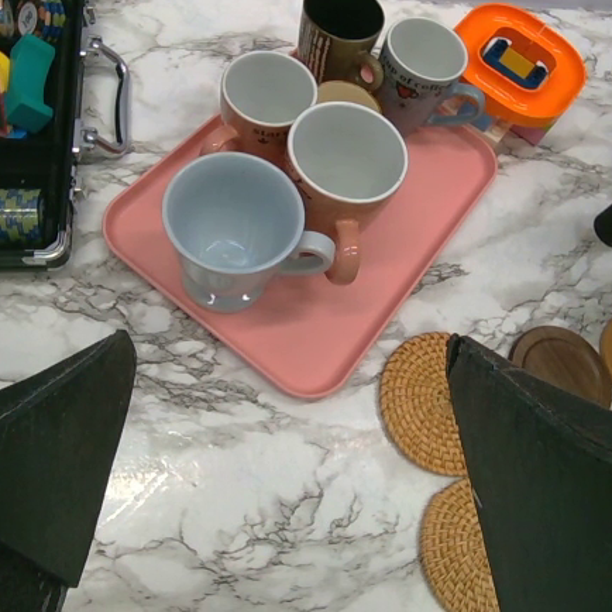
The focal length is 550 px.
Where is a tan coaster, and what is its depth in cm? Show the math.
Location: (416, 408)
Edge pixels: (410, 338), (426, 468)
Span in the image = √((426 − 410)² + (468 − 338)²) = 131 px
Actual span ≈ 9.6 cm
Depth = focal length × actual span / span in the image = 550 × 9.6 / 131 = 40.3 cm
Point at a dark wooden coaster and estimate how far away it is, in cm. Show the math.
Location: (554, 354)
Edge pixels: (520, 337), (611, 382)
Span in the image = √((611 − 520)² + (382 − 337)²) = 102 px
Actual span ≈ 8.3 cm
Depth = focal length × actual span / span in the image = 550 × 8.3 / 102 = 44.8 cm
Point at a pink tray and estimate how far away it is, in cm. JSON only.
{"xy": [310, 329], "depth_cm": 41.7}
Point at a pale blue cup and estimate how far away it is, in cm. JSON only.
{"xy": [231, 209], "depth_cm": 38.3}
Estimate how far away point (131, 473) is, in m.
0.356
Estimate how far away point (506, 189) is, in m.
0.516
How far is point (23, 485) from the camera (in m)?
0.093
